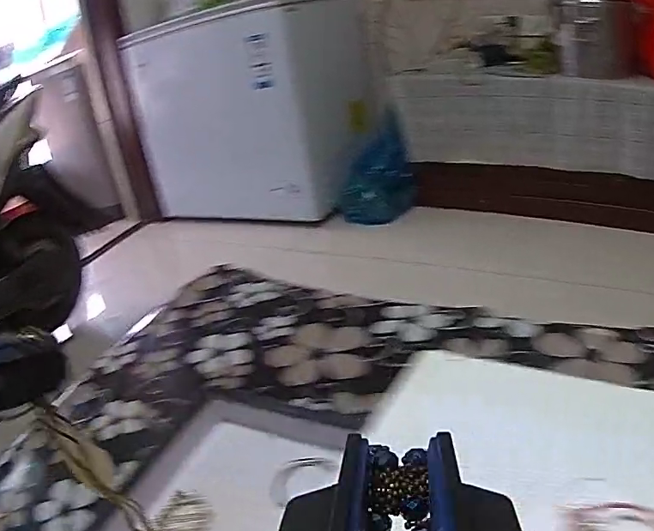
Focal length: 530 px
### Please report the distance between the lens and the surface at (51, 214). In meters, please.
1.49 meters

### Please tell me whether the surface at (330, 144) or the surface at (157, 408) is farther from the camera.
the surface at (330, 144)

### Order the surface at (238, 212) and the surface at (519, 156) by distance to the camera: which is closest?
the surface at (519, 156)

